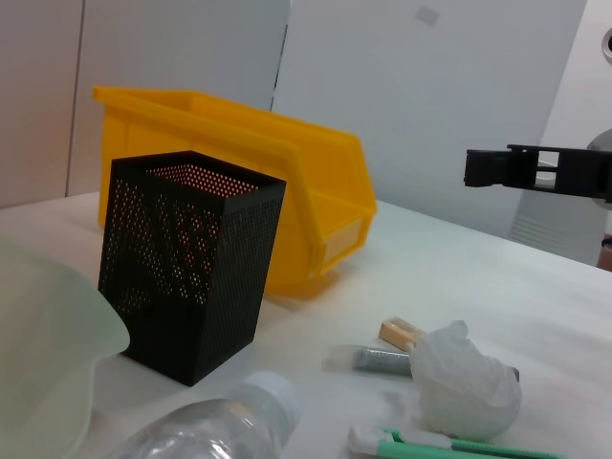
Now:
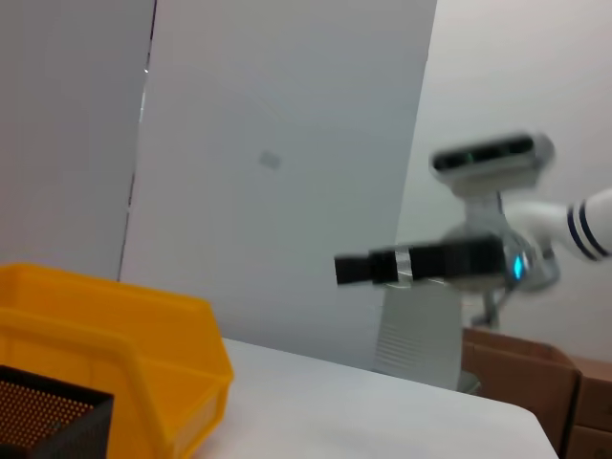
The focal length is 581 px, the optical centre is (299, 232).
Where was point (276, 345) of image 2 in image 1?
[410, 210]
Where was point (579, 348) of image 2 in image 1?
out of view
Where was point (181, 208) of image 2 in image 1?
[329, 66]
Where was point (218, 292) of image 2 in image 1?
hidden
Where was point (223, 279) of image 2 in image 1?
[364, 141]
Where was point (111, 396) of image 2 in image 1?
[284, 181]
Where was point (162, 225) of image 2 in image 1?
[310, 82]
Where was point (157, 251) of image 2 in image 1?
[303, 109]
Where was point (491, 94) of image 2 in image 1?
out of view
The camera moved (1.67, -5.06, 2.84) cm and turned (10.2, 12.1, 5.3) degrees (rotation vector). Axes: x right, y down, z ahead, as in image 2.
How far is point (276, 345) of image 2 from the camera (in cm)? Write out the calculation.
Match in image 1: (410, 210)
Lens distortion: small
With the camera's turn undone = (410, 210) rotated by (-10.2, -12.1, -5.3) degrees = (289, 309)
Disparity in y = 309 - 345 = -36 px
Pixels from centre = 309 - 232 = 77 px
Depth = (focal length * move down - pixels from centre * move ahead) / disparity = (581 * (-5.06) - 77 * 2.84) / (-36) = (-2939.86 - 218.68) / (-36) = -3158.54 / (-36) = 87.7 cm
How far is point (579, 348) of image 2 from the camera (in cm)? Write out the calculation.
Match in image 1: out of view, so can't triangulate
Depth by eye: about 262.9 cm
